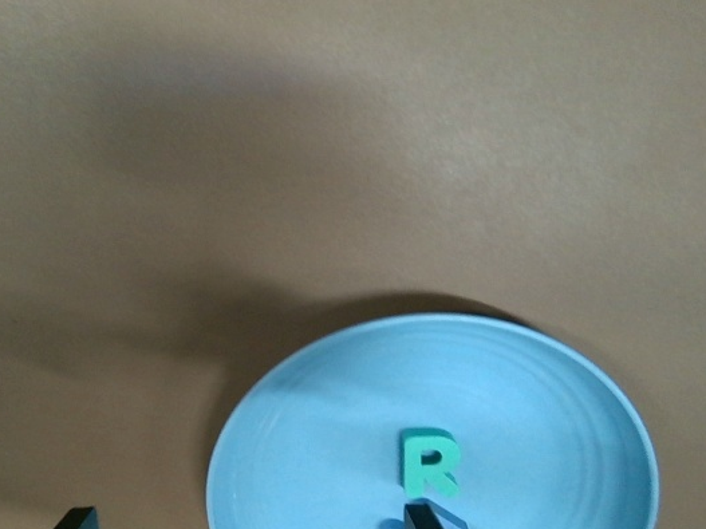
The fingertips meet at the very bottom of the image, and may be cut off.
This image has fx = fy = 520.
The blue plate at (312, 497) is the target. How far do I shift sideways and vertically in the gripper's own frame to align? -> The gripper should go 2.4 centimetres right and 3.7 centimetres down.
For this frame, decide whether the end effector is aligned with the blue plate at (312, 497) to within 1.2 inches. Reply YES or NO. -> NO
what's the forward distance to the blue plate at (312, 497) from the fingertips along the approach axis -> 8.9 centimetres or so.
